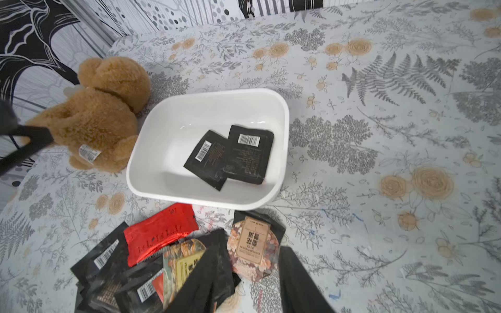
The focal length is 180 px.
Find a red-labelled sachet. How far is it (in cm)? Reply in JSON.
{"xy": [173, 223], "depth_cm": 26.4}
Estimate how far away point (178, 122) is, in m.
0.344
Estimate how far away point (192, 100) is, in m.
0.299
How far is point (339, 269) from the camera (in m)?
0.206
